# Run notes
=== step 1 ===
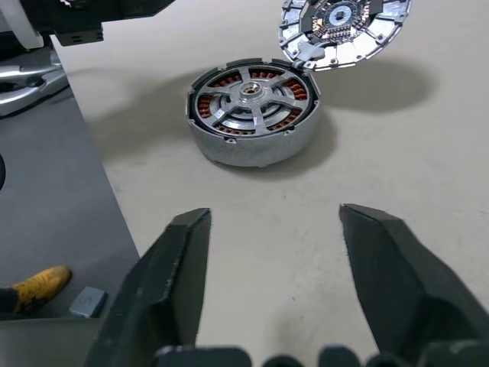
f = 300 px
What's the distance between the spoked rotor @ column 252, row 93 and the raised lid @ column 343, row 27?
7.5cm.
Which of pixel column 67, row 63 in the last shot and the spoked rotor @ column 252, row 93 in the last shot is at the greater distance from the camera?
Pixel column 67, row 63 in the last shot.
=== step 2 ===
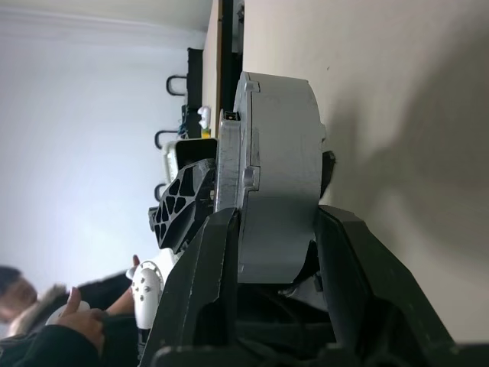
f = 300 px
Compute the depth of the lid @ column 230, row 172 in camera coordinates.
10.3cm.
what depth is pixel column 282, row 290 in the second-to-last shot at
14.6cm.
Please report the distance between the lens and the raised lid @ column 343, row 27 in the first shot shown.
19.8cm.
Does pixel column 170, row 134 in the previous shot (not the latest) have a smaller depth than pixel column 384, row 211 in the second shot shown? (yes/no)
No.
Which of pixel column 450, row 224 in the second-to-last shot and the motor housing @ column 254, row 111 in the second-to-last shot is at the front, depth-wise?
Pixel column 450, row 224 in the second-to-last shot.
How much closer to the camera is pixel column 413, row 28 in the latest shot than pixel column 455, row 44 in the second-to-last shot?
10.3cm.
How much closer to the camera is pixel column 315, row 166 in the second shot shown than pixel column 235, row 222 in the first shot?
7.8cm.
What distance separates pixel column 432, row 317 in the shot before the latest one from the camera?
6.4cm.
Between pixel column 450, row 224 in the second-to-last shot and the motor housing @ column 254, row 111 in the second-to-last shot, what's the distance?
12.5cm.
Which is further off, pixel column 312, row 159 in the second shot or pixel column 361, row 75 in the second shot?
Pixel column 361, row 75 in the second shot.
